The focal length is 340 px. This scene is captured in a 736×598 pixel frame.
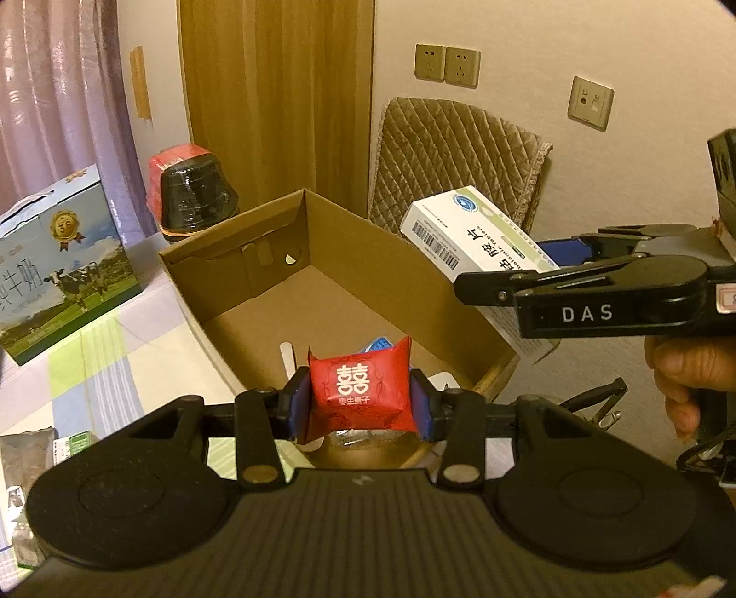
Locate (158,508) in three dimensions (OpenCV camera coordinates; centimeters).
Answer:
(-3.6, 3.8, 4.4)

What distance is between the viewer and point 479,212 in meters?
0.220

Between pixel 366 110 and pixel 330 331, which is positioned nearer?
pixel 330 331

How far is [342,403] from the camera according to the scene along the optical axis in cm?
13.6

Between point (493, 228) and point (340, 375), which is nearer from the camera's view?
point (340, 375)

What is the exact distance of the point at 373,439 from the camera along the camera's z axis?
0.313m

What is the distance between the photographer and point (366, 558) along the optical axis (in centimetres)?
4.0

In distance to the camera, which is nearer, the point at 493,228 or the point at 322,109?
the point at 493,228

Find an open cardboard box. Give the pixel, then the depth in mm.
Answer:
[258,257], 436 mm

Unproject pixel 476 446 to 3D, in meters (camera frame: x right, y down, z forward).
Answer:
(0.026, 0.035, 0.070)

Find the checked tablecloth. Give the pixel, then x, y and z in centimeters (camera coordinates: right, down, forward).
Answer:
[106, 364], at (-34.5, 9.5, 36.3)

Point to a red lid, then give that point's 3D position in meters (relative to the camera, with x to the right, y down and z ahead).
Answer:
[196,192], at (-0.228, -0.137, 0.418)

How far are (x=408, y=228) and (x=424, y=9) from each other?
2.369 feet

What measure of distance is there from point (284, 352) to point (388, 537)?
0.358m

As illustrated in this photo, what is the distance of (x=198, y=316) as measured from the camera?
412mm

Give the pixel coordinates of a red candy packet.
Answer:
(360, 391)

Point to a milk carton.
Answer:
(60, 266)

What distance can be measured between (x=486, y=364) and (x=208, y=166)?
43.5cm

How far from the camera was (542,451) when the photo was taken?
6.2cm

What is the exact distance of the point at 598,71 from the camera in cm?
42.0

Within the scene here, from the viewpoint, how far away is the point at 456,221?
0.207m

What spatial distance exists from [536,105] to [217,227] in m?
0.623
